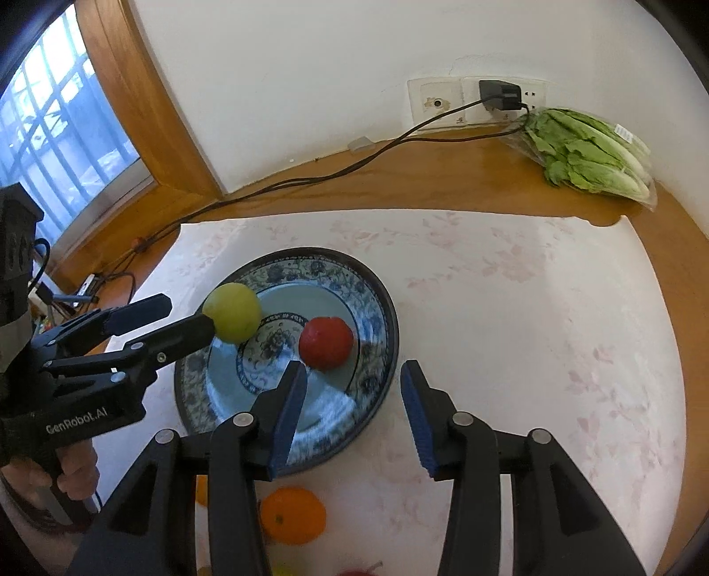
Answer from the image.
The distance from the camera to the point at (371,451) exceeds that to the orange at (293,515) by 1.5in.
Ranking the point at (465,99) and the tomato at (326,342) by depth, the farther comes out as the point at (465,99).
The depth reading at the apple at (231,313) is 6.9in.
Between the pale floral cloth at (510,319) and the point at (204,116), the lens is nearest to the pale floral cloth at (510,319).
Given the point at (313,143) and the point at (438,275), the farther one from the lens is the point at (313,143).
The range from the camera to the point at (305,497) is 4.4in.
